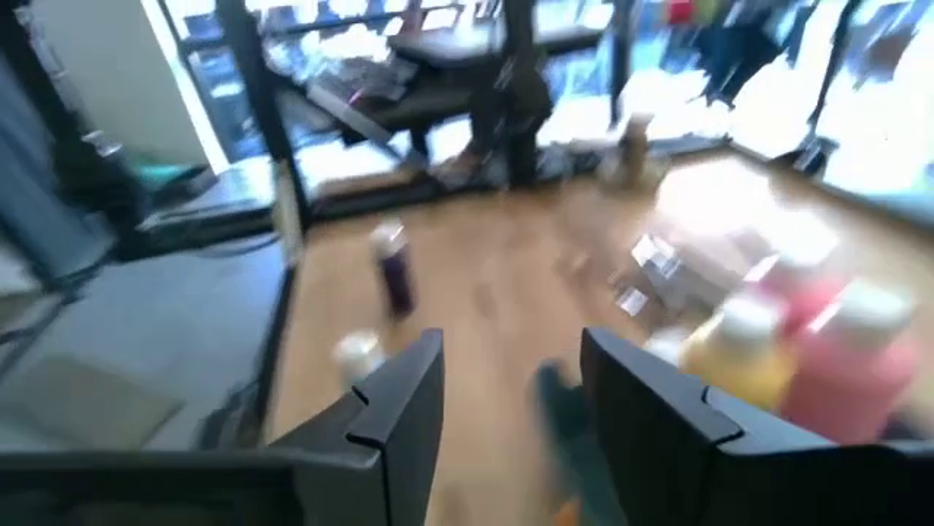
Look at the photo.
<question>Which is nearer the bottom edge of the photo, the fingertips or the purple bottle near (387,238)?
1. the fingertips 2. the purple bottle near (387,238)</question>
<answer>1. the fingertips</answer>
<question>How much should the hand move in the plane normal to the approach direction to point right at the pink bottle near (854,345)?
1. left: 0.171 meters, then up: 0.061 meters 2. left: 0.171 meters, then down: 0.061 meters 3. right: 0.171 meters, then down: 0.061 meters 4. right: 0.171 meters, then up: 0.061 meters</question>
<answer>3. right: 0.171 meters, then down: 0.061 meters</answer>
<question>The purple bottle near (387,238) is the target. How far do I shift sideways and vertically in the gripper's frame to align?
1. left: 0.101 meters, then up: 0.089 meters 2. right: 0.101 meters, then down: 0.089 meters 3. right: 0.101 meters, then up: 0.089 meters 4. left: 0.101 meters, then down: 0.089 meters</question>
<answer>4. left: 0.101 meters, then down: 0.089 meters</answer>
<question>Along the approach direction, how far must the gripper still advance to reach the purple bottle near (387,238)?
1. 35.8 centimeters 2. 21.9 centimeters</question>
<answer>1. 35.8 centimeters</answer>
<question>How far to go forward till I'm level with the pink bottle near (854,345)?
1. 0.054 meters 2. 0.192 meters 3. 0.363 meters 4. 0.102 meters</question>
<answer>4. 0.102 meters</answer>
